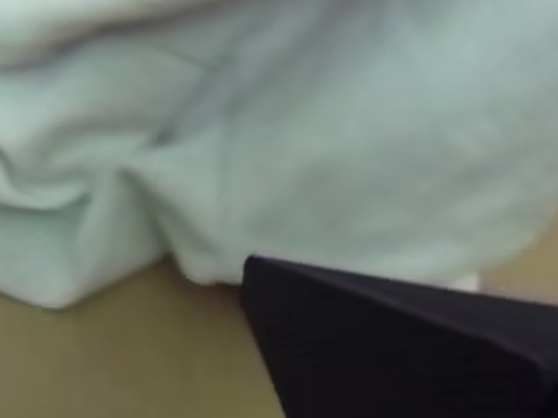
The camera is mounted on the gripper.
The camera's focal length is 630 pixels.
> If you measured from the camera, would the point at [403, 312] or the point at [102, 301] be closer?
point at [403, 312]
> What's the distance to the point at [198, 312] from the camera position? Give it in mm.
291
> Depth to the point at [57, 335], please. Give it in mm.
247
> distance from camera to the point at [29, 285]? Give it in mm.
242
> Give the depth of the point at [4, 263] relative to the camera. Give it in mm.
237
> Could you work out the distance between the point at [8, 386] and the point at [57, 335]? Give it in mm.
31
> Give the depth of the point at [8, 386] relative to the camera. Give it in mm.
226
